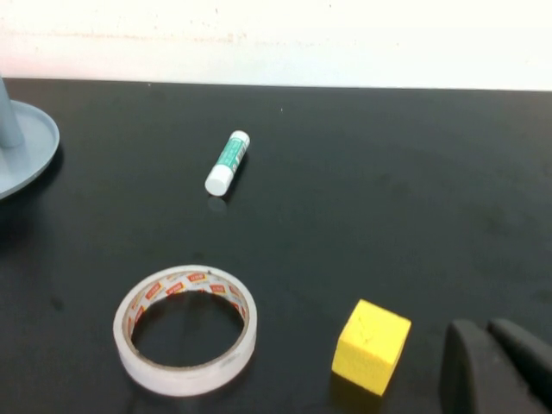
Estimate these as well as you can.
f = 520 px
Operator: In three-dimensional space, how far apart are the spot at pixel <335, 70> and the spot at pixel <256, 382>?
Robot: 43.9 centimeters
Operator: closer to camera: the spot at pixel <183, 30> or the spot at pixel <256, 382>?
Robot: the spot at pixel <256, 382>
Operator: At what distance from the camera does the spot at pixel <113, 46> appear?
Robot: 63.8 centimeters
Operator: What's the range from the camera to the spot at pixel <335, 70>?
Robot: 66.0 centimeters
